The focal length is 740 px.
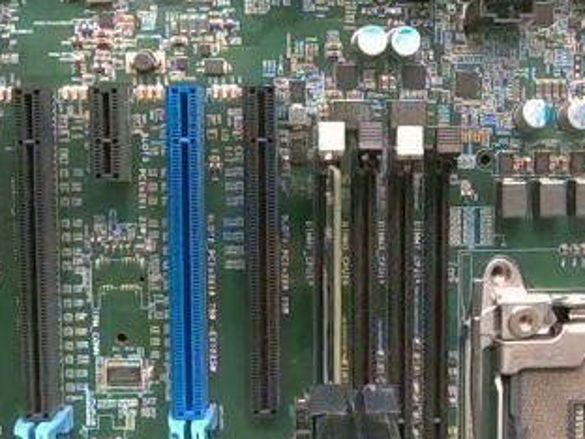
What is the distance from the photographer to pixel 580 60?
0.675 feet

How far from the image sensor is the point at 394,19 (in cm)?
20.4

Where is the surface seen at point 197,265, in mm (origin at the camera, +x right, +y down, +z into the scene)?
(-26, 12, 204)

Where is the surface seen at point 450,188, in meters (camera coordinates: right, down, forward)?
(0.045, -0.009, 0.208)

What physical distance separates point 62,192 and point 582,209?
145 mm

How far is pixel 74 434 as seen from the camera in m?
0.215

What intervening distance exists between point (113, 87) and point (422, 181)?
87 mm

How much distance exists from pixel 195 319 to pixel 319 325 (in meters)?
0.035

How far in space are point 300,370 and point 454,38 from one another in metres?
0.104

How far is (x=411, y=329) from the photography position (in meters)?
0.211

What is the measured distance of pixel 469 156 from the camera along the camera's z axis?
0.684ft

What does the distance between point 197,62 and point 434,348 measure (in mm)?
104

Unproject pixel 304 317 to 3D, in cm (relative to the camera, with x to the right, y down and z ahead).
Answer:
(0.4, 2.8, 21.2)

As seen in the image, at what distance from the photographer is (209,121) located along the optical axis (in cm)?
20.6

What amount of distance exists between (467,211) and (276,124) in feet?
0.196

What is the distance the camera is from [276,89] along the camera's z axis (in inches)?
7.71

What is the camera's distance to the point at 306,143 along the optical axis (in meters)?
0.207

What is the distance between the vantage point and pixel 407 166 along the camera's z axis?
0.645ft
